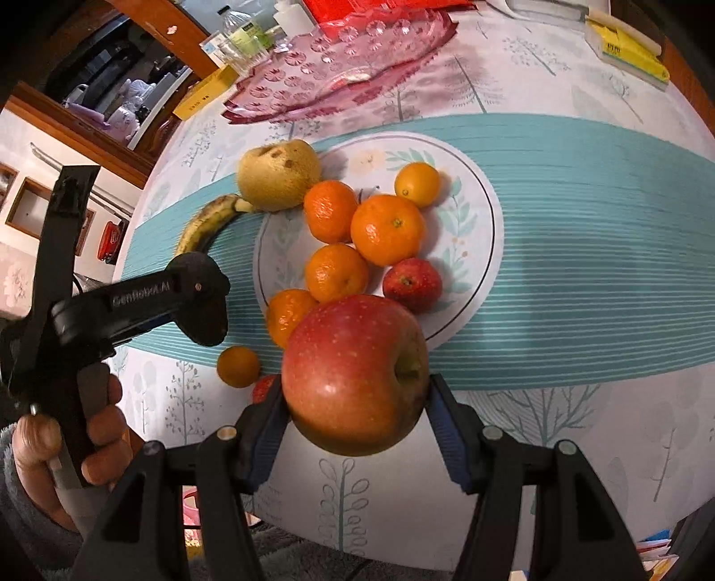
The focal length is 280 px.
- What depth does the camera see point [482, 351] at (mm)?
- Approximately 148 mm.
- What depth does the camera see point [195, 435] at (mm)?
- Approximately 216 mm.
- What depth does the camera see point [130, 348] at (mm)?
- Approximately 303 mm.
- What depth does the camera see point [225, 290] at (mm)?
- Approximately 186 mm.
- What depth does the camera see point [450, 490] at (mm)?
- Approximately 134 mm.
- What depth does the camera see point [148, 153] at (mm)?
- Approximately 933 mm.
